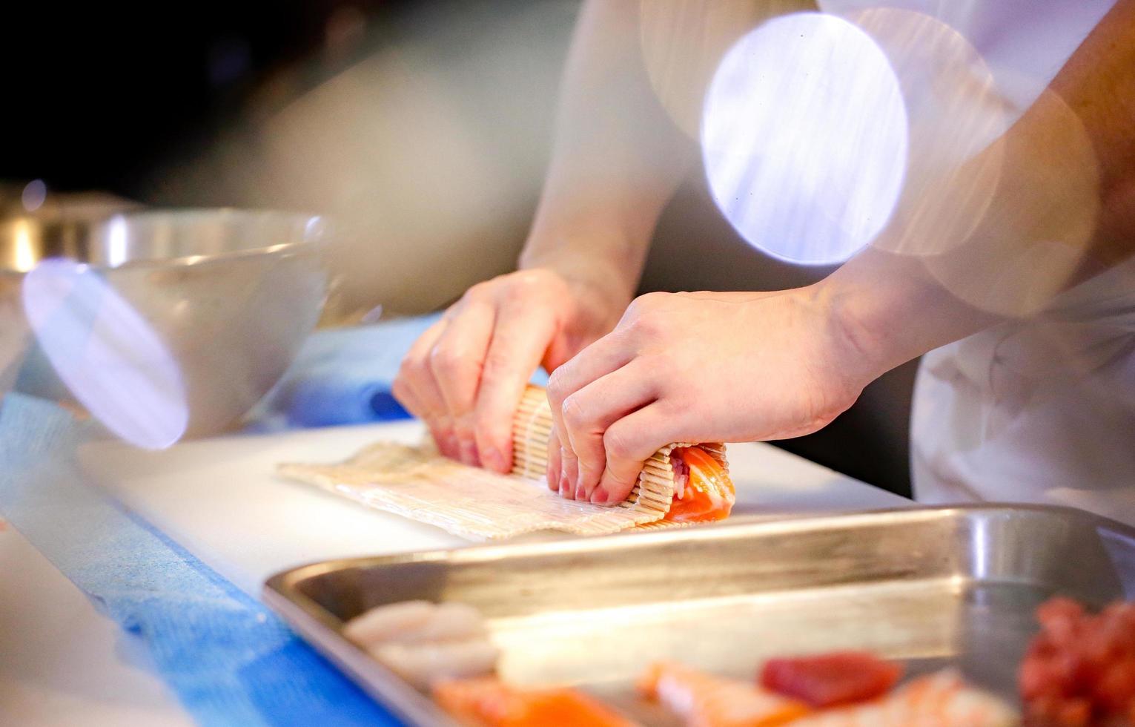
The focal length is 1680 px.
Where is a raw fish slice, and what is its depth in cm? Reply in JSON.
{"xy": [416, 624], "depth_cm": 83.1}
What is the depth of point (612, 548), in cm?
89.7
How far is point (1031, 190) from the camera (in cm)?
96.9
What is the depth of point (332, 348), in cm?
150.9
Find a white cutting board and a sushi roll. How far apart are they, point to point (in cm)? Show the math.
White cutting board: pixel (329, 524), depth ≈ 111.6 cm
Sushi roll: pixel (660, 475), depth ≈ 106.7 cm
Difference in the image plane ≈ 22.0 cm
Depth difference = 111.6 - 106.7 = 4.9 cm
Straight-line distance = √(difference in the image plane² + depth difference²) = √(22.0² + 4.9²) = 22.5 cm
